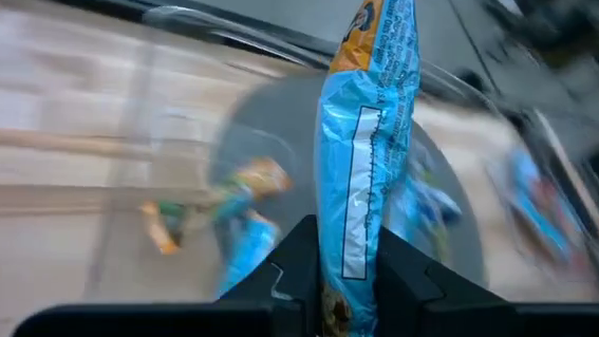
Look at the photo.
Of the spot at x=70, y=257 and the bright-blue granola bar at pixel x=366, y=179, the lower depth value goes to the bright-blue granola bar at pixel x=366, y=179.
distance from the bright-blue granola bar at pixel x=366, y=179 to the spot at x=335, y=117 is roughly 17 millimeters
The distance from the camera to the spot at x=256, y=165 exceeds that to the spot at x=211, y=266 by 63 millimeters.
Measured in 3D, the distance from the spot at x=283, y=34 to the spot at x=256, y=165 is 196 millimeters.
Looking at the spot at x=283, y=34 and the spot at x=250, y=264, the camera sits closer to the spot at x=250, y=264.
